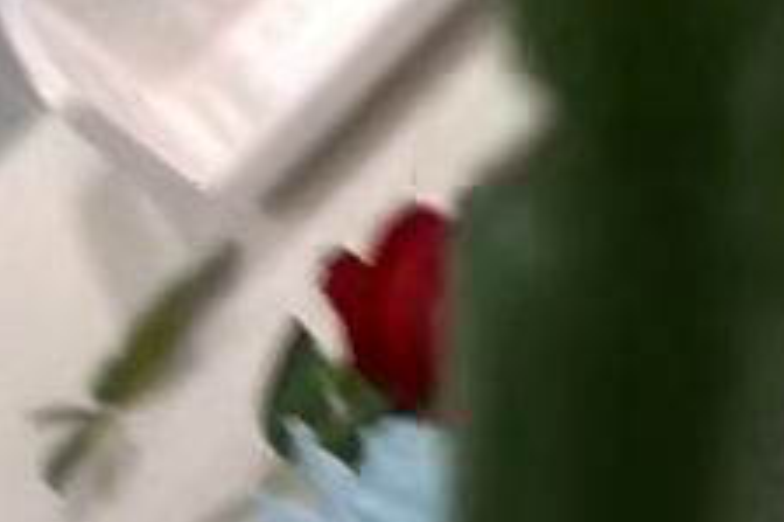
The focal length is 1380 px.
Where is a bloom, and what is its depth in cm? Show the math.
Position in the image: (393, 313)
Endpoints: (378, 388), (389, 221)
Span in pixels = √((389 - 378)² + (388 - 221)²) = 167 px
Actual span ≈ 6.1 cm
Distance from the camera = focal length · actual span / span in pixels = 1380 · 6.1 / 167 = 50.4 cm
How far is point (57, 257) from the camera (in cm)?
86.2
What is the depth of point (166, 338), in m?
0.68
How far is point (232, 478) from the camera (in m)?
0.59
